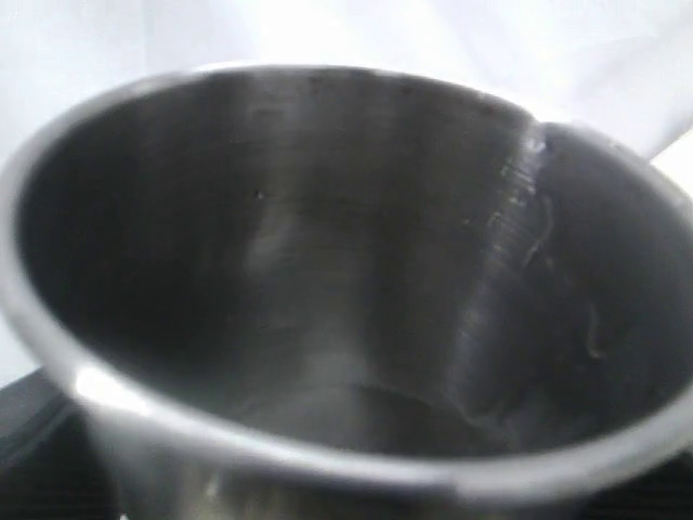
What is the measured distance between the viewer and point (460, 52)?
0.418 meters

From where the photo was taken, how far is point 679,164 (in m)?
0.518

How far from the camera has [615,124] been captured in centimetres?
51.5

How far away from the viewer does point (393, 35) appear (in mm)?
388

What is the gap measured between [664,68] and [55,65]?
0.529 meters

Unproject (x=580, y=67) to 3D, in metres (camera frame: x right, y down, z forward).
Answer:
(0.210, -0.149, 0.477)

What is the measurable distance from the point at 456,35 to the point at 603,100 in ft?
0.588

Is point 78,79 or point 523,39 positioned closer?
point 78,79

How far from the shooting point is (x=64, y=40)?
0.292 meters

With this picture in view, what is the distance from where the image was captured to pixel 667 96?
0.538 m

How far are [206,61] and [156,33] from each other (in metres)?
0.031

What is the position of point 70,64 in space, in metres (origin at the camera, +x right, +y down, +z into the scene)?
(-0.150, -0.094, 0.296)

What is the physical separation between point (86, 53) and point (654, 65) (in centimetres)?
49.8

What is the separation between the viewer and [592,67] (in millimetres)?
483

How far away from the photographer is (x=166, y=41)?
0.316 meters

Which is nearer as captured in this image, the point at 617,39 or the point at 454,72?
the point at 454,72

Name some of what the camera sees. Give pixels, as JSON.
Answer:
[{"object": "steel cup", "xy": [325, 271]}]

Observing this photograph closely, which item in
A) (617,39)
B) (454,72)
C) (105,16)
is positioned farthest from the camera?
(617,39)
